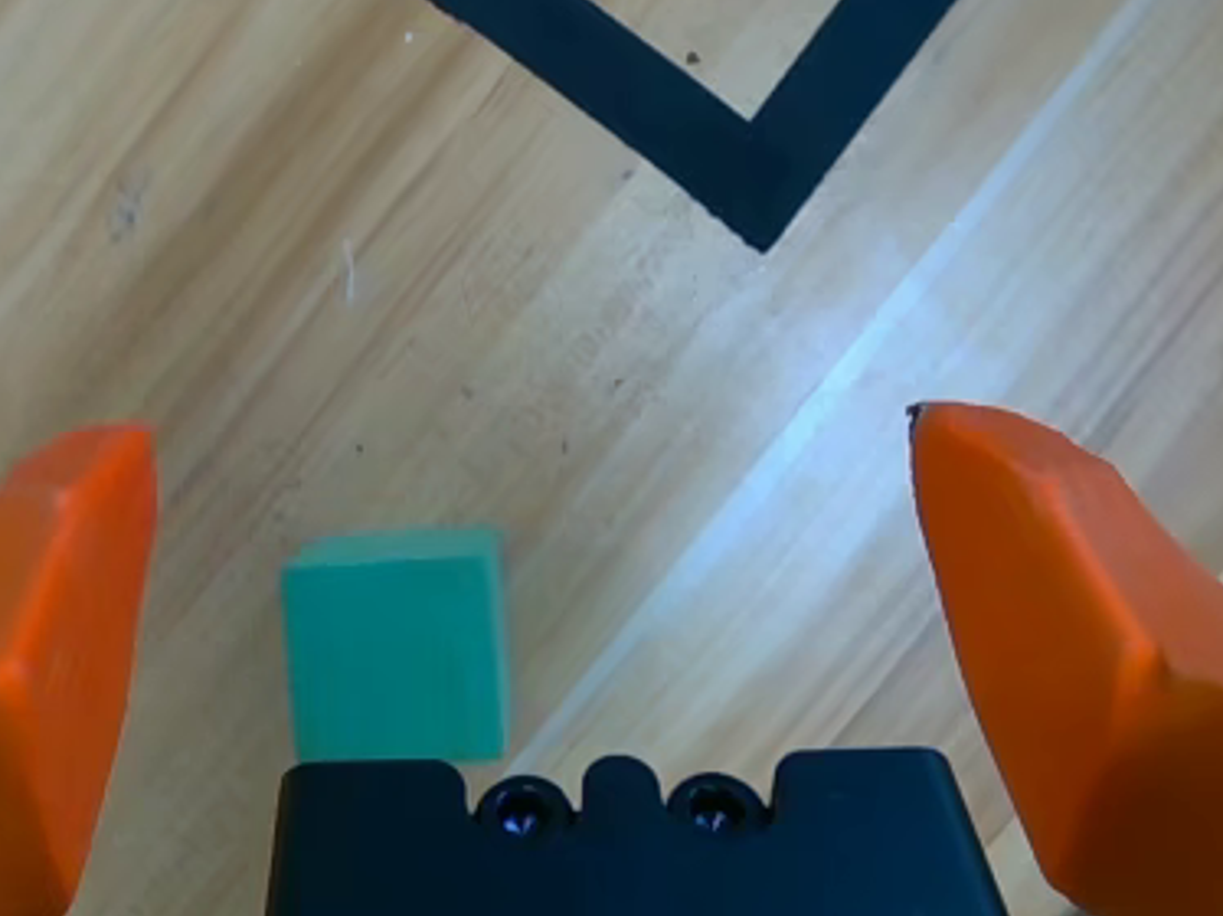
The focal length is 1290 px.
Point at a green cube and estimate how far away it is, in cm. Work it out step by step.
Pixel: (397, 639)
Opposite edges: (288, 653), (504, 642)
Apparent span = sqrt((504 - 288)^2 + (653 - 642)^2) = 216 px
Actual span: about 4.2 cm
Distance from the camera = focal length * actual span / apparent span = 1290 * 4.2 / 216 = 25.1 cm
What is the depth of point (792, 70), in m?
0.28
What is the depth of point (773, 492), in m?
0.28
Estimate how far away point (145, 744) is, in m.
0.29
